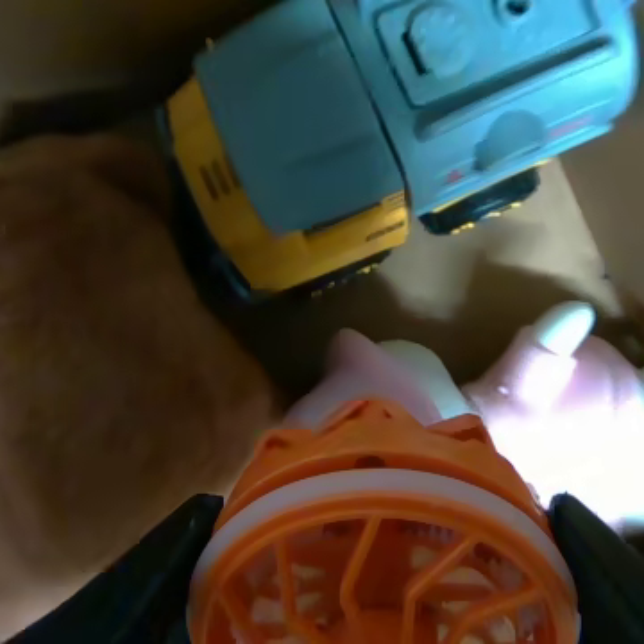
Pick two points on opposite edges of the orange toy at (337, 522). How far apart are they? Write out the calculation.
True span ≈ 4.1 cm
Opposite edges: (219, 522), (546, 522)
Span in pixels = 546 − 219 = 327 px
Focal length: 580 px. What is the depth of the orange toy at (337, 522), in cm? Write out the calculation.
Depth = focal length × true span ÷ span in pixels = 580 × 4.1 ÷ 327 = 7.3 cm
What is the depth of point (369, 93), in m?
0.106
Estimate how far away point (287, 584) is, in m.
0.069
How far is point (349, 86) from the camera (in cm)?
10.7
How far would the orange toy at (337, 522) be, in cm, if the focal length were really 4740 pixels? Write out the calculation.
Depth = focal length × true span ÷ span in pixels = 4740 × 4.1 ÷ 327 = 59.4 cm
